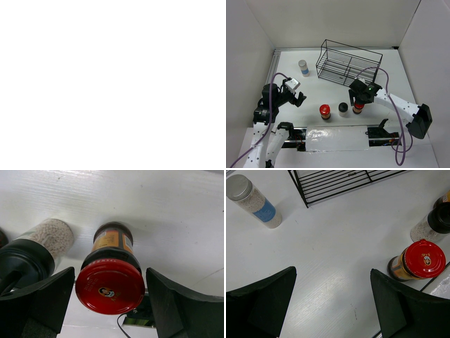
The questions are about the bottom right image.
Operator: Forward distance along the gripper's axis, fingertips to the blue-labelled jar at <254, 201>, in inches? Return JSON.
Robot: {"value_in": 8.2}
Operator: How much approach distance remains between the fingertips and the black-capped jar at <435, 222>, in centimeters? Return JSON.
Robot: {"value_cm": 14.8}
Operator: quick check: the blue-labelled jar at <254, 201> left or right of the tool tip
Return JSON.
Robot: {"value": "left"}
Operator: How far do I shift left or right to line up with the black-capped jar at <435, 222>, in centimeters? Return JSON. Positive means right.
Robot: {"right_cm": 20.6}
